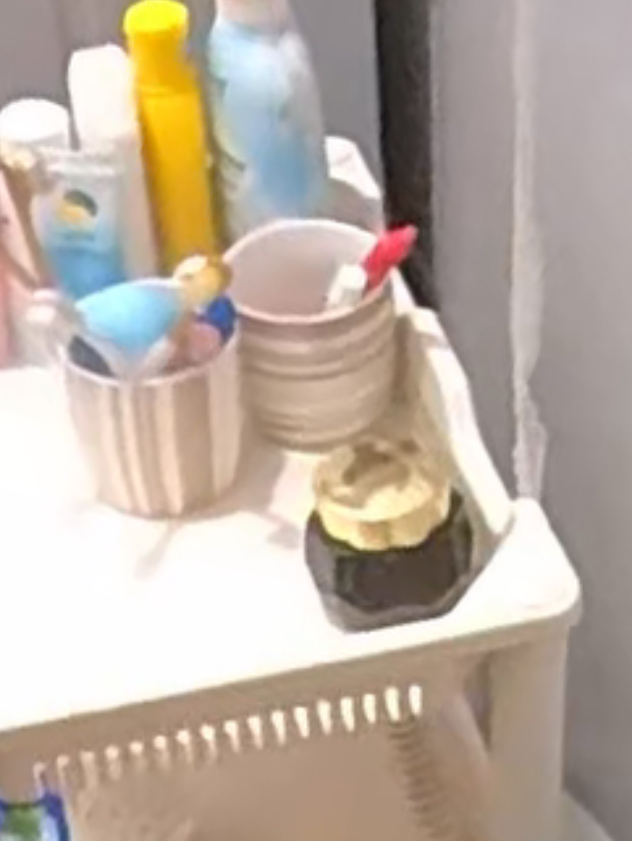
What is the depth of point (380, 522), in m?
0.744
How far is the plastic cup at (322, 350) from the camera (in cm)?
87.1
